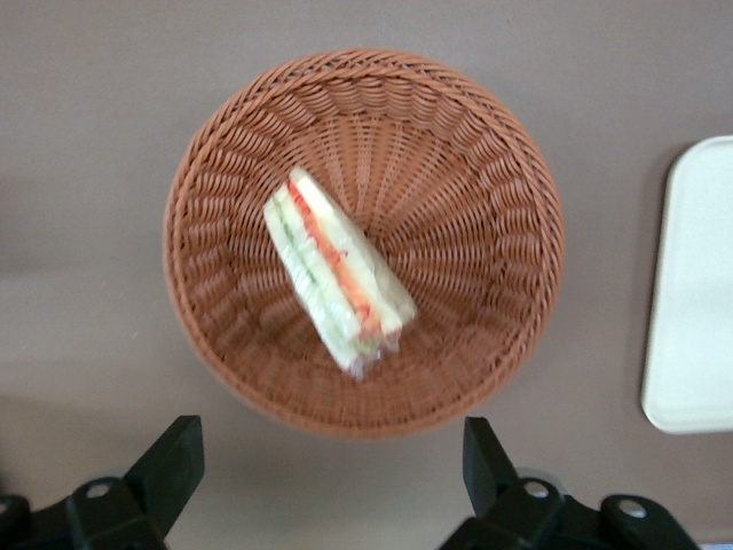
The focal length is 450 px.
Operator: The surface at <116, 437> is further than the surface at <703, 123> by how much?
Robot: 8.3 centimetres.
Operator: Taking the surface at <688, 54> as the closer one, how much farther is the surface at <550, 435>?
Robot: 9.6 centimetres.
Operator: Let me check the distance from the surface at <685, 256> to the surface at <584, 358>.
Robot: 12.1 centimetres.
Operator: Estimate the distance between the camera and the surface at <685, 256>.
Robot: 37.8 centimetres.
